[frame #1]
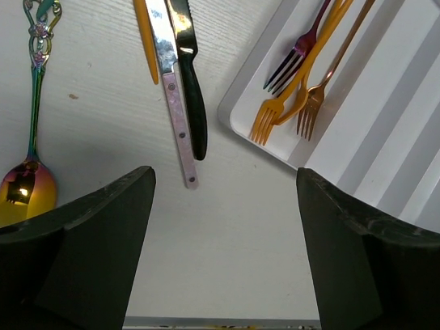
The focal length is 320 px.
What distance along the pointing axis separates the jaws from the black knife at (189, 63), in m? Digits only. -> 0.152
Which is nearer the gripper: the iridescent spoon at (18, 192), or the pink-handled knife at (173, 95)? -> pink-handled knife
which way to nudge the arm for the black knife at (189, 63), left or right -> left
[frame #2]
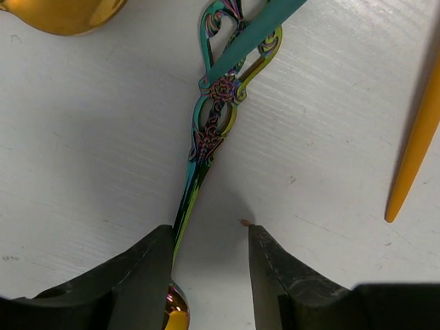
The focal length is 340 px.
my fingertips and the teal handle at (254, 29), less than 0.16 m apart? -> Yep
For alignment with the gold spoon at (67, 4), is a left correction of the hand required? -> Yep
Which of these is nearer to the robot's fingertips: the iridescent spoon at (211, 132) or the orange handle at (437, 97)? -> iridescent spoon
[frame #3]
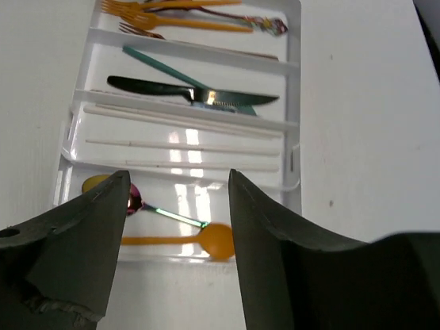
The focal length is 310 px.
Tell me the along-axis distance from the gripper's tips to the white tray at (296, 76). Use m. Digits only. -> 0.240
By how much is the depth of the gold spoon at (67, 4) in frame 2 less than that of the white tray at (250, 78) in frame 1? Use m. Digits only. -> 0.189
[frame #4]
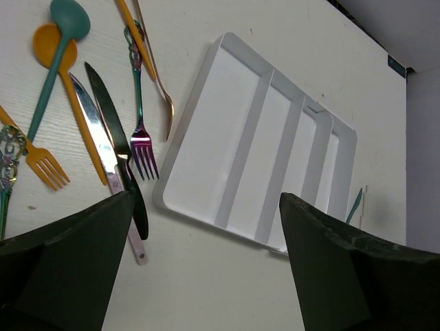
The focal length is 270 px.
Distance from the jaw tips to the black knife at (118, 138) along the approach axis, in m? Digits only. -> 0.147
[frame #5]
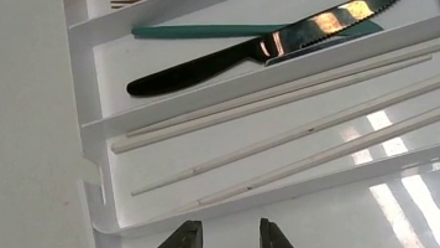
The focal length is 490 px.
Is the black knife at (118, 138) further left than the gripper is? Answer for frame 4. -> Yep
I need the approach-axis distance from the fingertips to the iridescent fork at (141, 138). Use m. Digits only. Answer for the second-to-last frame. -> 0.160
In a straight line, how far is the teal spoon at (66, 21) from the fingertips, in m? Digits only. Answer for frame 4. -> 0.265
